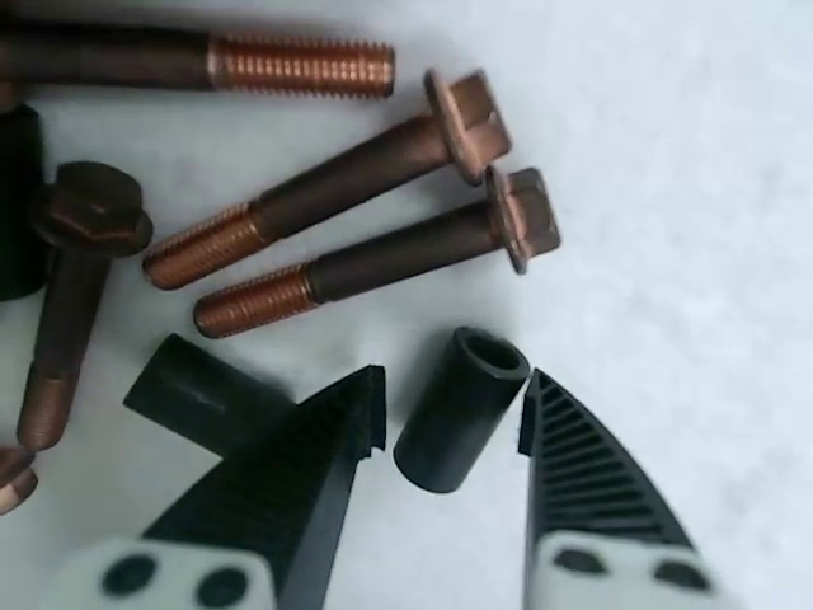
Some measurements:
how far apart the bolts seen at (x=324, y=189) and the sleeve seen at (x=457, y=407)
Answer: about 4.9 cm
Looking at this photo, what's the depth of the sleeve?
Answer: about 11.4 cm
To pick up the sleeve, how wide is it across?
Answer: about 1.6 cm
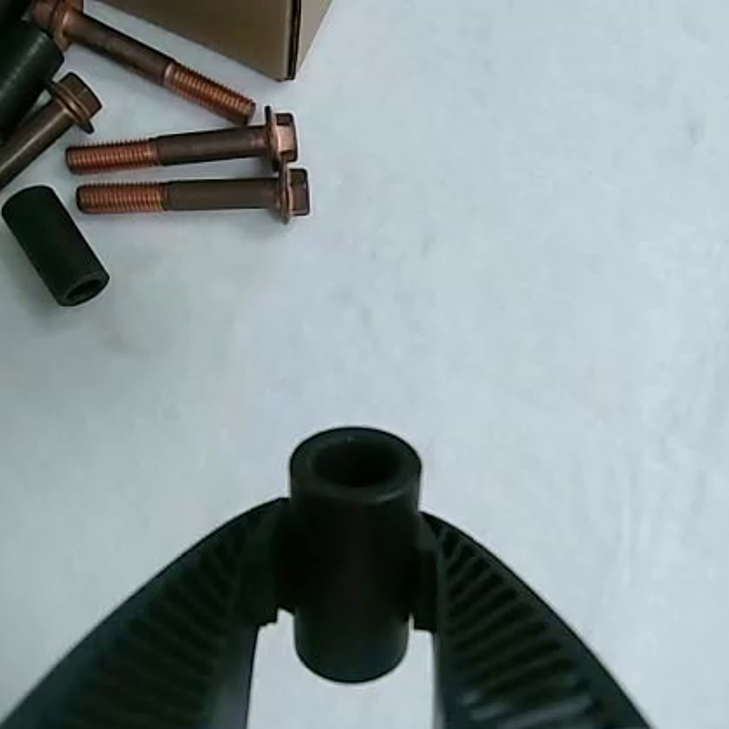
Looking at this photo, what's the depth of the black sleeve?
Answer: about 11.9 cm
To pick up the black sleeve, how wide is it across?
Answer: about 2.4 cm
